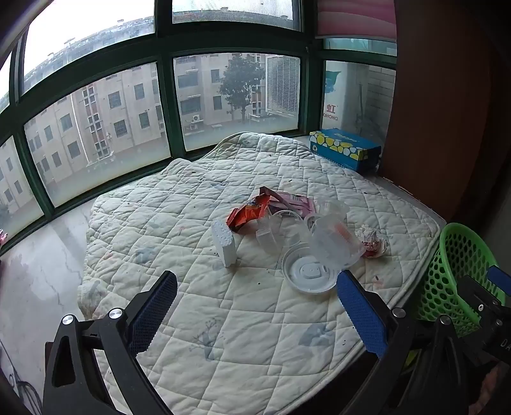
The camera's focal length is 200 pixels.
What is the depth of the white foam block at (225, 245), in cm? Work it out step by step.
Real size: about 7.5 cm
Edges: (215, 220), (233, 263)
Size in pixels = sqrt((233 - 215)^2 + (263 - 220)^2) = 47 px
Depth = focal length * real size / size in pixels = 200 * 7.5 / 47 = 31.9 cm
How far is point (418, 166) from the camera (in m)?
0.409
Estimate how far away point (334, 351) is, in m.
0.198
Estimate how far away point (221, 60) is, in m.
0.545
